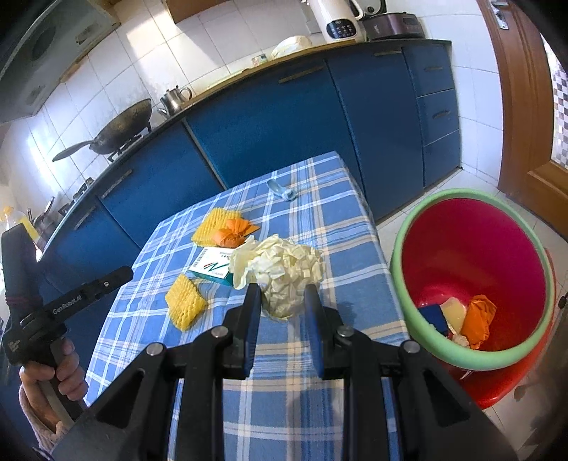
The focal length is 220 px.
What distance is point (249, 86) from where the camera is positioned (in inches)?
19.87

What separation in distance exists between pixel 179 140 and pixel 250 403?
627mm

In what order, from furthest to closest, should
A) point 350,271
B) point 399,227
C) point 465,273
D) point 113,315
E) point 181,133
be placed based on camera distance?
point 399,227, point 181,133, point 113,315, point 465,273, point 350,271

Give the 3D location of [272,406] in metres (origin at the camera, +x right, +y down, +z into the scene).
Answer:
(-0.009, 0.150, 0.146)

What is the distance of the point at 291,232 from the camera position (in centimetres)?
31.1

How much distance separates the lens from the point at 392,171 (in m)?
0.82

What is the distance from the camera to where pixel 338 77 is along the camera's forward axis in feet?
1.81

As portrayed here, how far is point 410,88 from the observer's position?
0.62 m

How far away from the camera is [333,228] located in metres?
0.28

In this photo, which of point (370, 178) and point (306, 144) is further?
point (370, 178)

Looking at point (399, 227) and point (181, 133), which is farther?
point (399, 227)

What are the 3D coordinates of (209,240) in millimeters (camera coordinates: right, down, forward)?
(-123, 11, 351)

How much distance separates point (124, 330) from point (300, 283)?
390 mm

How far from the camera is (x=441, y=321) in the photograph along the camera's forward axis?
0.32 m

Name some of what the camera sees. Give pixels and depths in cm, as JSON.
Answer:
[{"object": "crumpled cream paper wad", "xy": [284, 270], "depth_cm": 11.0}]

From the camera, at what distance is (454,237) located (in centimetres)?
27.8

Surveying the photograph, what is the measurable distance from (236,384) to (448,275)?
1.362 ft

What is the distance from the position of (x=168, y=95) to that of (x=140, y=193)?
52.2cm
